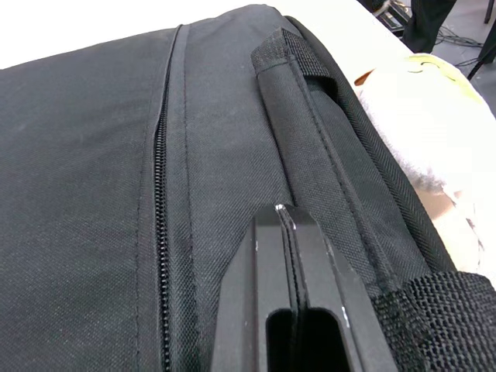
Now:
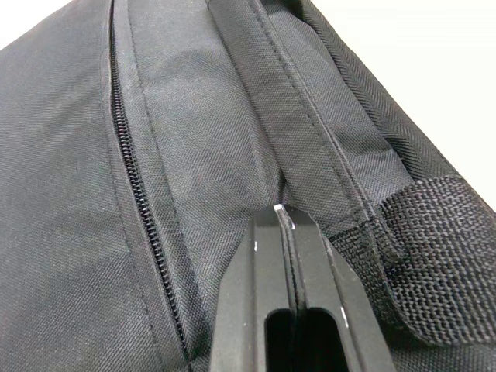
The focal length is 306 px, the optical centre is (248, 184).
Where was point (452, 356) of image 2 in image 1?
out of view
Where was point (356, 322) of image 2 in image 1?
on the gripper
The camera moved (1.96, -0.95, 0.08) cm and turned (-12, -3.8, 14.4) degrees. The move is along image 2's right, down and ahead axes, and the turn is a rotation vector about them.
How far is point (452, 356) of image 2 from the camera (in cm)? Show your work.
Same point in image 1: out of view, so can't triangulate
Depth by eye ~ 7.0 cm
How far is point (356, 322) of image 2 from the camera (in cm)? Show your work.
Same point in image 1: it moves with the camera, so can't triangulate
Depth by eye ~ 5.9 cm
